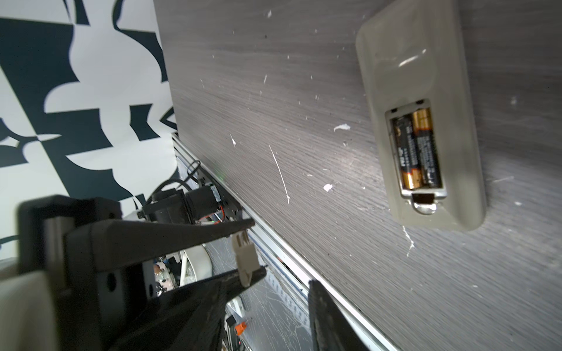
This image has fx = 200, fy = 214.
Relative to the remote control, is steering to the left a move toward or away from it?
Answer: away from
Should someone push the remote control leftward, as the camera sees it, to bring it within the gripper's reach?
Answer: yes
